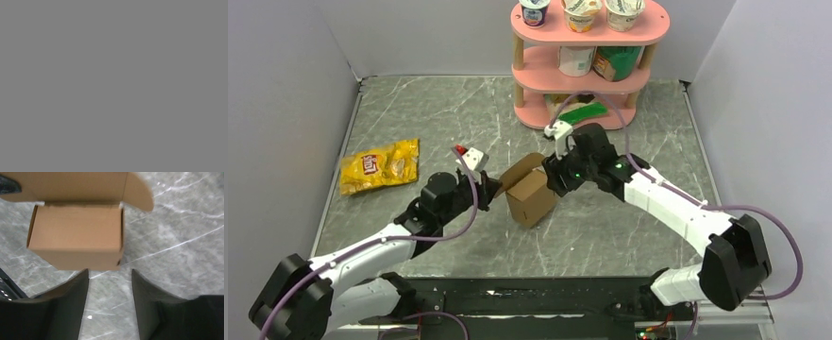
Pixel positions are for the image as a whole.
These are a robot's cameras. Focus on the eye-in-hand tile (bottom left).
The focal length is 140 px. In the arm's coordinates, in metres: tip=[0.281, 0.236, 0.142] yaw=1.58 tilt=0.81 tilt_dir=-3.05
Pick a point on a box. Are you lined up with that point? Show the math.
Box: pixel (77, 238)
Going straight down, the gripper lands at: (114, 264)
Error right in the image ≈ -0.039 m
Error up in the image ≈ 0.036 m
Image right, in the arm's axes = (cos(yaw), sin(yaw)) = (cos(1.58), sin(1.58)) = (-0.009, 1.000)
Image up, in the arm's axes = (-sin(yaw), cos(yaw)) = (-1.000, -0.009)
Move = error right × image right + error up × image up = -0.039 × (-0.009, 1.000) + 0.036 × (-1.000, -0.009) = (-0.036, -0.039) m
Target = tip + move = (0.281, 0.236) + (-0.036, -0.039) = (0.245, 0.197) m
Distance to move = √((-0.036)² + (-0.039)²) = 0.053 m
Lined up (within 0.02 m)? 0.053 ≥ 0.02, so no
